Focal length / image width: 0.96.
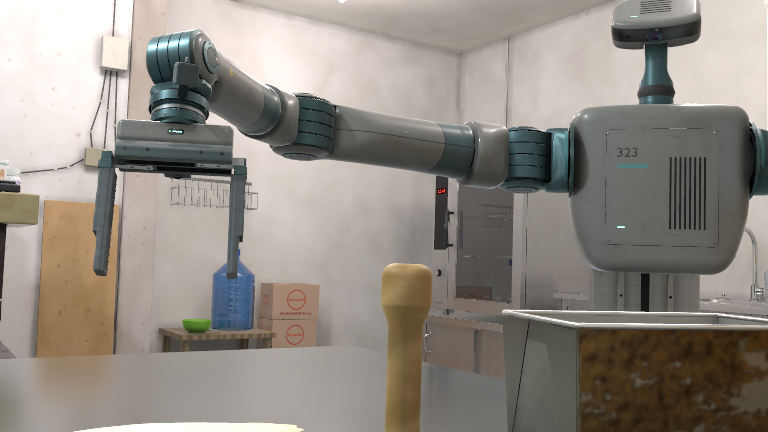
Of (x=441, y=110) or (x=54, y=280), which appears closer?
(x=54, y=280)

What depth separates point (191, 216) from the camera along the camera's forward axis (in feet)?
15.04

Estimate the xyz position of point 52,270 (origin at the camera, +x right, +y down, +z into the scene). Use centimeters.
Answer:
(-137.4, 22.6, 305.1)

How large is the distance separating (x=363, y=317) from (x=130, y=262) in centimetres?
228.5

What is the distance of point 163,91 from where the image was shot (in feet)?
2.79

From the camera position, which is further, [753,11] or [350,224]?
[350,224]

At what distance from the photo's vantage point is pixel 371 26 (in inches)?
204.95

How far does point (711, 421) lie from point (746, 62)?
143.69 inches

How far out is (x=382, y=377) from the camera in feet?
4.09

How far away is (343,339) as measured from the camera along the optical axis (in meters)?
5.14

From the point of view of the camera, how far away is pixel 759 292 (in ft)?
11.69

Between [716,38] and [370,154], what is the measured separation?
11.048 feet

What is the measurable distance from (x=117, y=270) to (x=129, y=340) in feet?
1.02

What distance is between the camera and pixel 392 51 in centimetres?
545.2

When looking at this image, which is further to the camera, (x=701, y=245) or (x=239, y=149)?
(x=239, y=149)

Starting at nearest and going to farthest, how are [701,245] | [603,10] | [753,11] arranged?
[701,245] → [753,11] → [603,10]

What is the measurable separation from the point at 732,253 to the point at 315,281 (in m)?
3.95

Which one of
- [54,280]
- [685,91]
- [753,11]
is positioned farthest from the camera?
[685,91]

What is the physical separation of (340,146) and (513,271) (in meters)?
3.01

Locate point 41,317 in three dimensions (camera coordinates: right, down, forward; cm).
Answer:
(-140.3, 41.6, 301.5)

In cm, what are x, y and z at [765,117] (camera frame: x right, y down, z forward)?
(191.4, -49.4, 369.3)

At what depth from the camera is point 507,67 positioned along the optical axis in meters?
5.32

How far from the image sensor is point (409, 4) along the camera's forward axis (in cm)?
473.6
